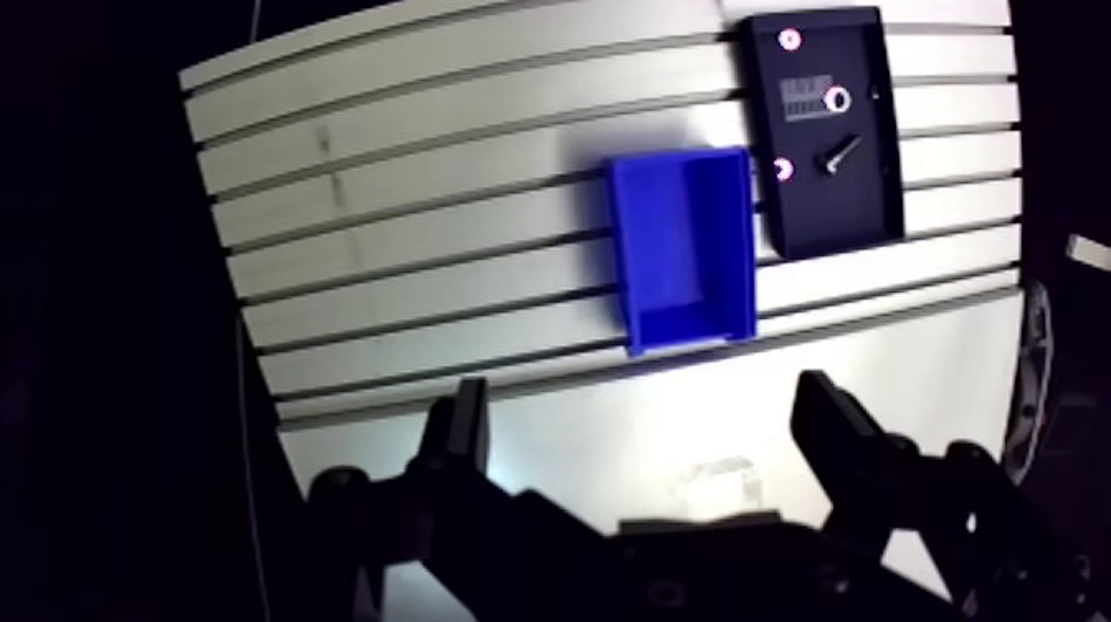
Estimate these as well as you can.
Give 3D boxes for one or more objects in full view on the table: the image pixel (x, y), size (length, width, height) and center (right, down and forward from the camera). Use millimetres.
blue plastic bin: [683, 220]; [159, 109, 72]; [98, -47, 498] mm

